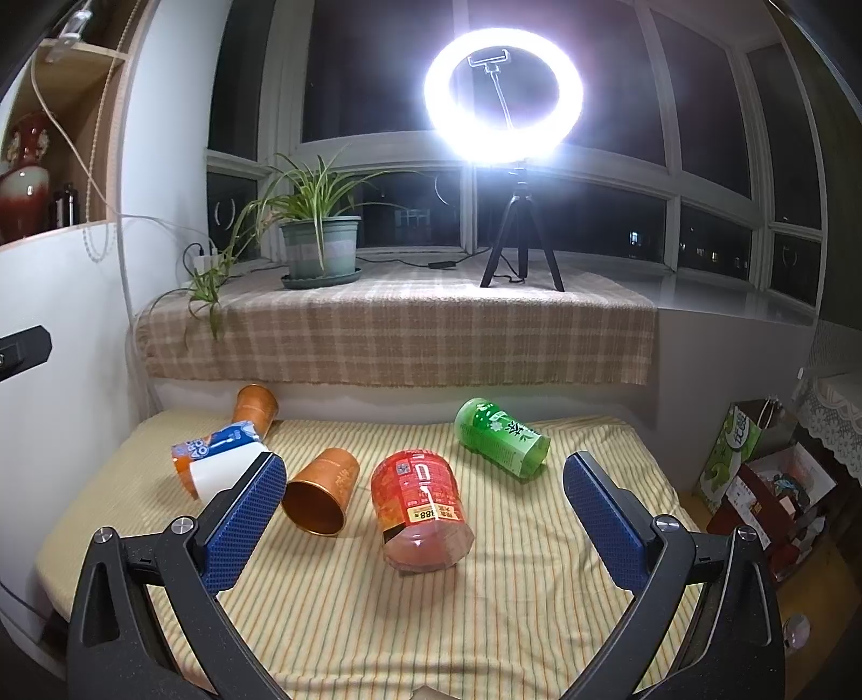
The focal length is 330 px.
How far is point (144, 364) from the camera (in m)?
0.50
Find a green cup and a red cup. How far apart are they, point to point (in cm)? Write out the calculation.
Green cup: at (501, 435), depth ≈ 38.2 cm
Red cup: at (421, 509), depth ≈ 24.6 cm
Gap across the image ≈ 9.9 cm
Depth gap = 38.2 − 24.6 = 13.6 cm
Total distance = √(gap across the image² + depth gap²) = √(9.9² + 13.6²) = 16.8 cm
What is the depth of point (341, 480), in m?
0.31
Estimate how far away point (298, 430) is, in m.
0.48
